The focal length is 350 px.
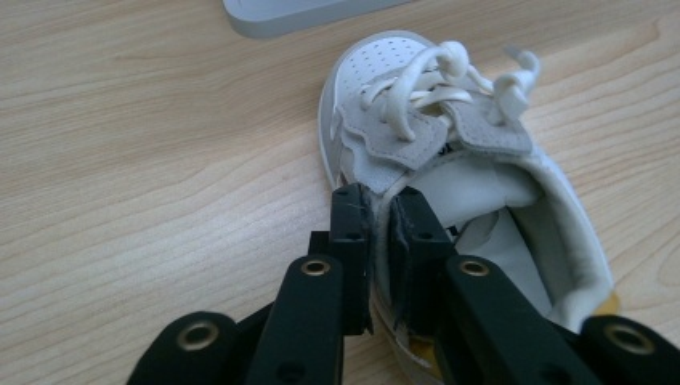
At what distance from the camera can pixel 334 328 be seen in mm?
56

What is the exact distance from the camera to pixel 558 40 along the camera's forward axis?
21.5cm

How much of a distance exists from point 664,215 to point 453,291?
0.533 ft

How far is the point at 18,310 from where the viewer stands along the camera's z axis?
0.476 feet

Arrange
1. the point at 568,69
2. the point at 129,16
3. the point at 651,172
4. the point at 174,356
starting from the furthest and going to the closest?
the point at 129,16, the point at 568,69, the point at 651,172, the point at 174,356

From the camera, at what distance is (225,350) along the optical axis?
5.6 centimetres

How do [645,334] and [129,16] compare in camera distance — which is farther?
[129,16]

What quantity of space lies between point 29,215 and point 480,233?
8.00 inches

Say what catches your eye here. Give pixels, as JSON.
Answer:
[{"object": "laces", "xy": [437, 76]}]

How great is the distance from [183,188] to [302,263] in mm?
120

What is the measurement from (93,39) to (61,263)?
14.5 centimetres

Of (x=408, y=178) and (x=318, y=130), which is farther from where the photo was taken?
(x=318, y=130)

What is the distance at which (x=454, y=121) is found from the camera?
98 mm

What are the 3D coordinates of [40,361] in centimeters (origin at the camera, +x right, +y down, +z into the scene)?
(-11.8, 6.7, 13.7)

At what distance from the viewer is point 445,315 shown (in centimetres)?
7.5

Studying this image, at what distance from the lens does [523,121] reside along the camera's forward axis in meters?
0.188

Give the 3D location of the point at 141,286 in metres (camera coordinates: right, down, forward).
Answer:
(-0.086, 0.040, 0.149)

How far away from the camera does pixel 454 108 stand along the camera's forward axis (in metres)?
0.099
